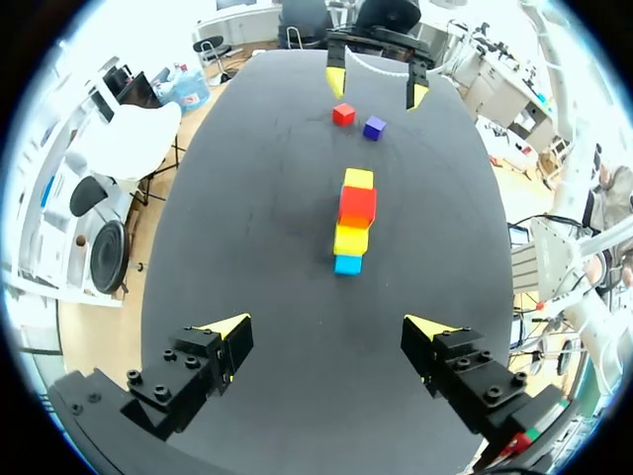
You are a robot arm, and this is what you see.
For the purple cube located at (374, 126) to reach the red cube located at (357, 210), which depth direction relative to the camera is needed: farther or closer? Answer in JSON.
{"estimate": "closer"}
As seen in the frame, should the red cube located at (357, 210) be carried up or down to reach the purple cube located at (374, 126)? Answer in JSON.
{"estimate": "up"}
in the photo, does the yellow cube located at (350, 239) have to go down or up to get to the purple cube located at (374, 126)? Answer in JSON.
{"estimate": "up"}
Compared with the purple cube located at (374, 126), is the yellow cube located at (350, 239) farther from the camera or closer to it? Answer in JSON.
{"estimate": "closer"}
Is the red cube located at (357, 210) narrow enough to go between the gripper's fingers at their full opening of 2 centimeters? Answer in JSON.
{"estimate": false}
